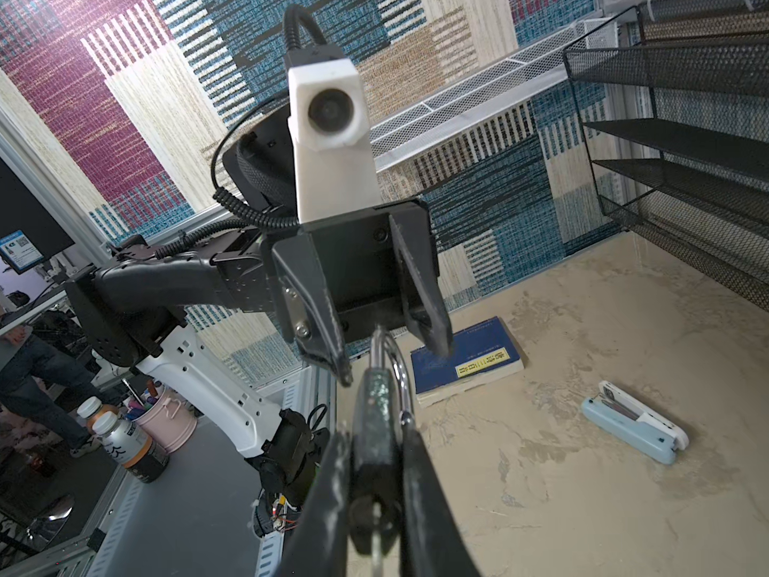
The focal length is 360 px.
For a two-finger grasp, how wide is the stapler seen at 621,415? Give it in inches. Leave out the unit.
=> 1.9
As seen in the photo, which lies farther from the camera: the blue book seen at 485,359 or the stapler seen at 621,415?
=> blue book
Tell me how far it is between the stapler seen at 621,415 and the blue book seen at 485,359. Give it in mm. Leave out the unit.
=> 213
